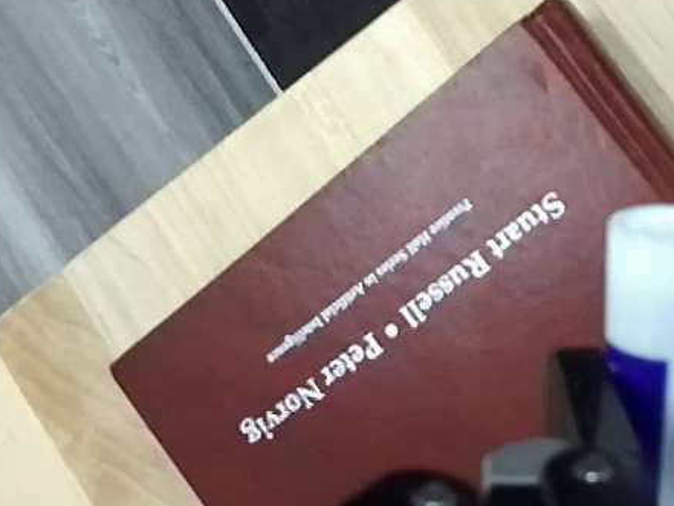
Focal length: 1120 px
Input: Which of the spot at [534, 191] and the spot at [291, 63] is the camera farther from?
Output: spot at [291, 63]
Input: What is the distance between the camera and the spot at [457, 184] (centimeters)? Number only.
Output: 35.5
Input: The spot at [534, 191] is how far from the spot at [633, 48] (centimeters)? Number only.
Output: 6.7
Input: In terms of depth, which comes first from the camera: the spot at [298, 228] or the spot at [81, 194]?
Output: spot at [298, 228]
